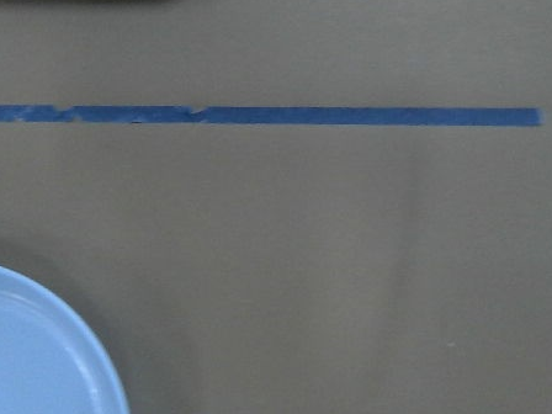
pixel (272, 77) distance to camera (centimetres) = 33
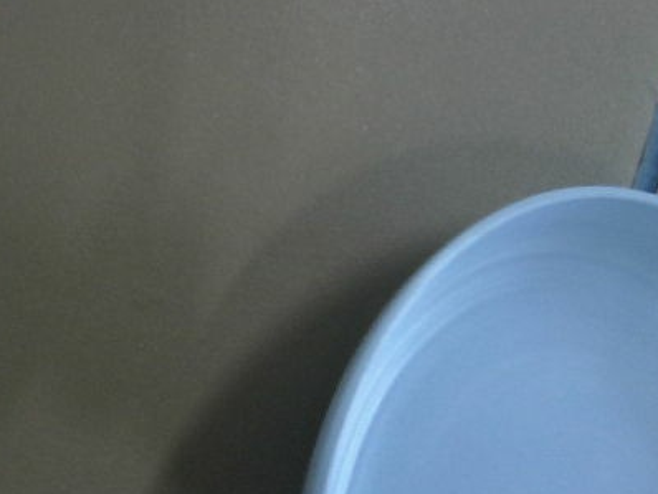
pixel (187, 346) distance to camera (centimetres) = 17
